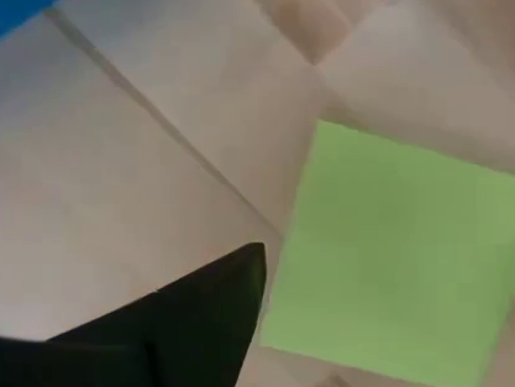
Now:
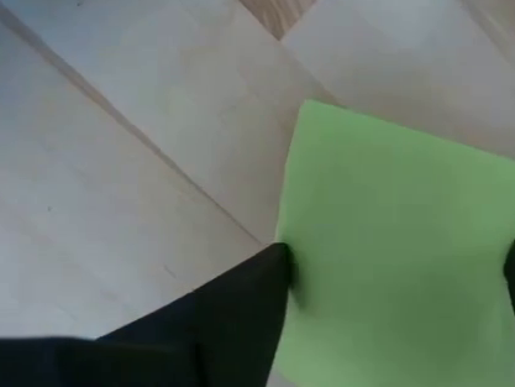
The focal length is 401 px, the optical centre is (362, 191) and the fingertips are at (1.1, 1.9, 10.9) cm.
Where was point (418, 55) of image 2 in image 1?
[423, 83]
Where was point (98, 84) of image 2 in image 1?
[146, 92]
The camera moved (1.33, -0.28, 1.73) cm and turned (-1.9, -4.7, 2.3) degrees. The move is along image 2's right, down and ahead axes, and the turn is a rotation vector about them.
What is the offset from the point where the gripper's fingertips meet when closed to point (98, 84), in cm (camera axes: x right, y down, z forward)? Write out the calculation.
In image 1: (146, 92)
Lens distortion: small
Corrected for the turn = (146, 92) rotated by (1.9, 4.7, -2.3) degrees = (181, 90)
Disparity in x = 181 - 98 = 83 px
Pixels from centre = 181 - 362 = -181 px
Depth = (focal length · move right - pixels from centre · move ahead) / disparity = (401 · 1.33 - (-181) · 1.73) / 83 = (533.33 - (-313.13)) / 83 = 846.46 / 83 = 10.2 cm
Right of the camera = (x - centre x) · depth / focal length = (98 - 362) · 10.2 / 401 = -6.7 cm
Down from the camera = (y - centre y) · depth / focal length = (84 - 191) · 10.2 / 401 = -2.7 cm
Offset = (right, down, depth) - fingertips = (-6.7, -2.7, 10.2) - (1.1, 1.9, 10.9) = (-7.8, -4.6, -0.7) cm
Between the fingers? no
